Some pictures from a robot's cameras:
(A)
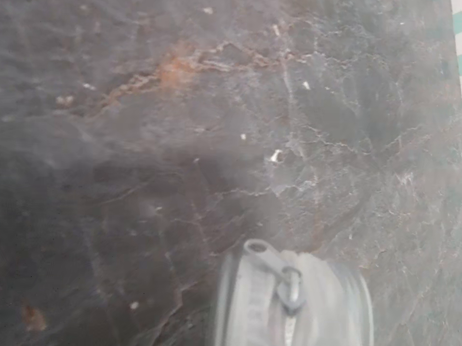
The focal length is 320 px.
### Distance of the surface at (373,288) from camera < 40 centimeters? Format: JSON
{"estimate": true}

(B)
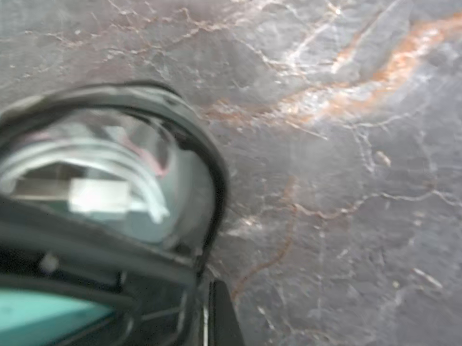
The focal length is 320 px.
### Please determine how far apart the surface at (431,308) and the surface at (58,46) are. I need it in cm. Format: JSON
{"estimate_cm": 15.2}

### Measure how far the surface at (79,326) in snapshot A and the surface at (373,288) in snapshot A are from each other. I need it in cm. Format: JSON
{"estimate_cm": 16.9}

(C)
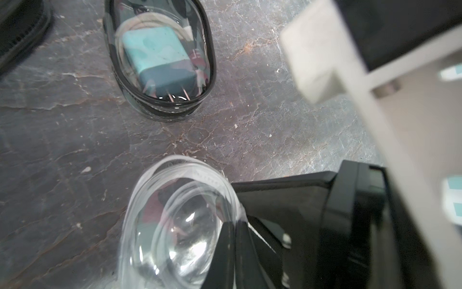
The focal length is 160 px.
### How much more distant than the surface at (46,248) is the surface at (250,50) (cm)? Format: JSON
{"estimate_cm": 11.5}

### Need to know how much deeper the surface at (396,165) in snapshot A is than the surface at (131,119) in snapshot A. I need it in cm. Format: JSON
{"estimate_cm": 12.6}

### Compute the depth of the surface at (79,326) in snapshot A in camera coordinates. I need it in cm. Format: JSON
{"estimate_cm": 9.3}

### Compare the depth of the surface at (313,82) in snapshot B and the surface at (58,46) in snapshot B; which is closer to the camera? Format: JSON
{"estimate": "surface at (313,82) in snapshot B"}

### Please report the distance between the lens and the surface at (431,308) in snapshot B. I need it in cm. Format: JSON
{"estimate_cm": 9.7}

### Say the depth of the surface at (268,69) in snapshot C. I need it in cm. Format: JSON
{"estimate_cm": 22.8}

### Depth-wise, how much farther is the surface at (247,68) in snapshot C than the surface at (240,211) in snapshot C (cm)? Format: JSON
{"estimate_cm": 10.6}

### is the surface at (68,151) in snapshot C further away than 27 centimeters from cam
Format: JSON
{"estimate": false}

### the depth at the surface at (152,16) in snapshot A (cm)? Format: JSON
{"estimate_cm": 12.0}

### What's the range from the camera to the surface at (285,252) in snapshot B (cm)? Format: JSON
{"estimate_cm": 10.5}

